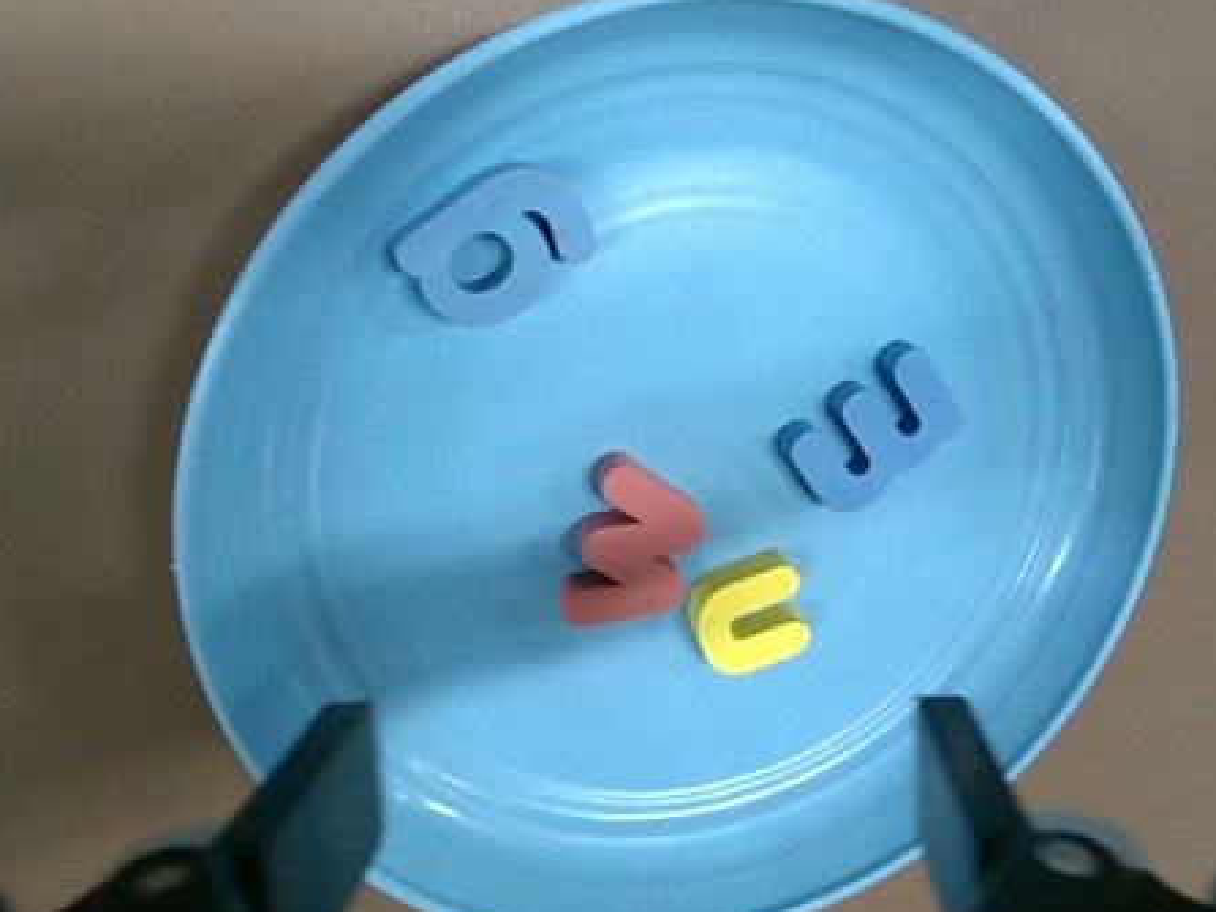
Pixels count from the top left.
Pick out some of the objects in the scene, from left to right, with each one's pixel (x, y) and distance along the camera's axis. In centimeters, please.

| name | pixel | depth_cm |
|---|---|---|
| blue foam letter | [534, 219] | 19.4 |
| red foam letter | [629, 551] | 21.3 |
| yellow foam letter | [744, 619] | 23.0 |
| blue foam letter | [885, 445] | 22.3 |

